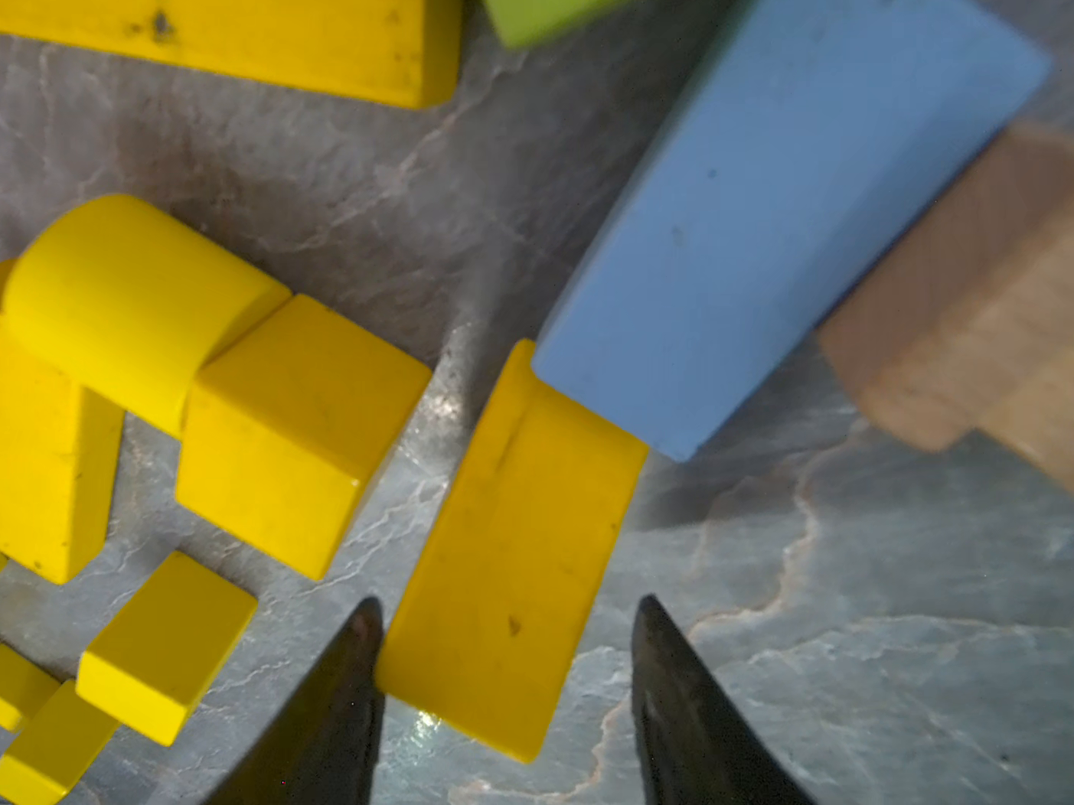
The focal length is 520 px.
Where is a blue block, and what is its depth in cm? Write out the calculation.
Location: (790, 178)
Edges: (667, 128), (870, 267)
Size in pixels = sqrt((870 - 667)^2 + (267 - 128)^2) = 246 px
Physical size: about 2.9 cm
Distance = focal length * physical size / size in pixels = 520 * 2.9 / 246 = 6.1 cm
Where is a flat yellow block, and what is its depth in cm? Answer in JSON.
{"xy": [513, 552], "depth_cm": 7.8}
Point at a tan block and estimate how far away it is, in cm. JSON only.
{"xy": [1037, 304], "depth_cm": 4.7}
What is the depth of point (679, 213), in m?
0.064
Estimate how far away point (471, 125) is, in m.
0.080
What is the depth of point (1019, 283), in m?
0.046
